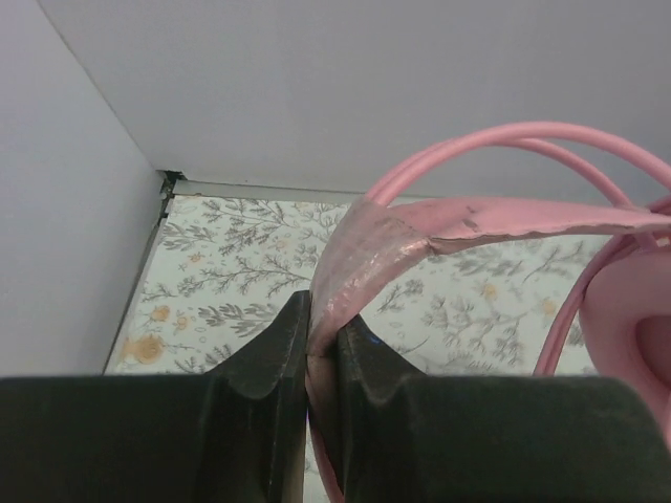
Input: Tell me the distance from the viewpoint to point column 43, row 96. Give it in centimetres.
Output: The camera depth at point column 43, row 96 is 35.1 cm.
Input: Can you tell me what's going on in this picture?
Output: A black gripper is near a pale surface with a leaf-and-flower pattern and plain grey walls around it, with a curved pink object that has thin hoops right in front of the camera.
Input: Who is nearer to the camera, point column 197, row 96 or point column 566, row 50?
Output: Comparing point column 197, row 96 and point column 566, row 50, the smaller distance from the camera belongs to point column 566, row 50.
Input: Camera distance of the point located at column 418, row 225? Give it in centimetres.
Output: From the viewpoint of this photo, the point located at column 418, row 225 is 12.0 cm away.
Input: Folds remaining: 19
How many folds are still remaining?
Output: 19 folds
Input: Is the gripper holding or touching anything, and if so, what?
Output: It is holding a curved pink object with thin hoops.
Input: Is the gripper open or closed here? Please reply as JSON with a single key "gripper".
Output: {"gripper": "closed"}
